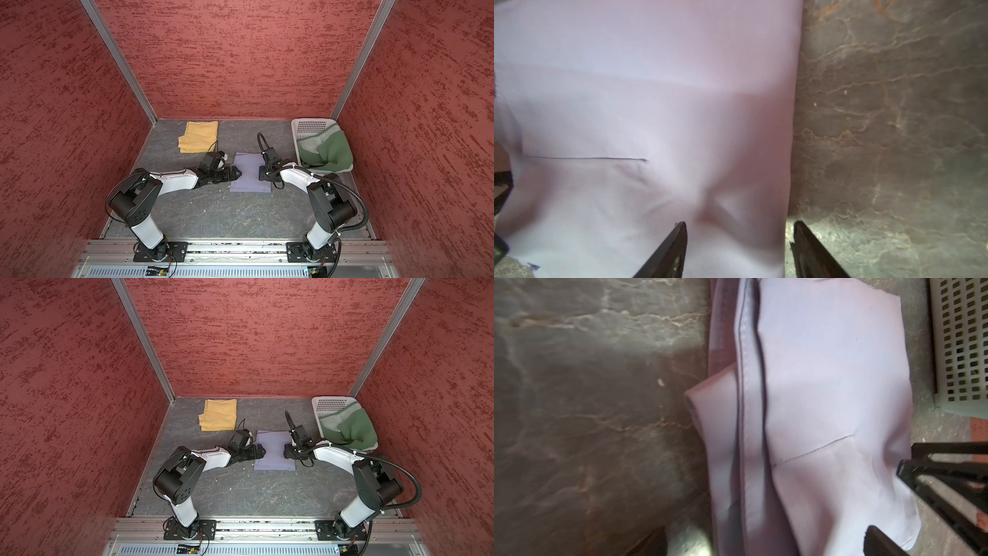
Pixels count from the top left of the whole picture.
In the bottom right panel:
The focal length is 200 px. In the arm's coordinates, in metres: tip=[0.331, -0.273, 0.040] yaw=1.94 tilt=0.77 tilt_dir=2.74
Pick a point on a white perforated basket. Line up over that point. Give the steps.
White perforated basket: pixel (981, 325)
Spot straight below the gripper: (747, 527)
Gap right in the image ≈ 0.315 m
Gap up in the image ≈ 0.178 m
Image right, in the arm's axes = (cos(yaw), sin(yaw)) = (cos(1.94), sin(1.94)) = (-0.361, 0.933)
Image up, in the arm's axes = (-sin(yaw), cos(yaw)) = (-0.933, -0.361)
Move = gap right × image right + gap up × image up = 0.315 × (-0.361, 0.933) + 0.178 × (-0.933, -0.361) = (-0.280, 0.230) m
Target = tip + move = (0.331, -0.273) + (-0.280, 0.230) = (0.051, -0.043) m
Distance to move = √((-0.280)² + 0.230²) = 0.362 m
Lined up already (within 0.02 m)? 0.362 ≥ 0.02, so no
